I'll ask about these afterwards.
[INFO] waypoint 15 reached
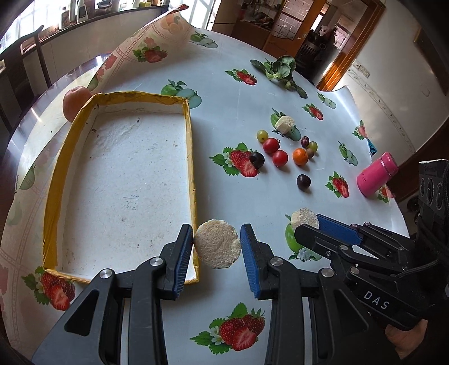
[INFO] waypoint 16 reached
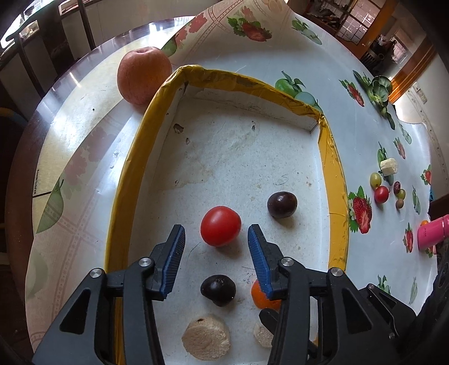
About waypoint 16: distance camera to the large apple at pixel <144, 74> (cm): 14.3
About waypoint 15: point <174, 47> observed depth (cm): 36.0
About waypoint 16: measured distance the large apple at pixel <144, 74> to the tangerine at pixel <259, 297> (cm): 23.1
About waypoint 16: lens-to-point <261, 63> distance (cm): 22.2
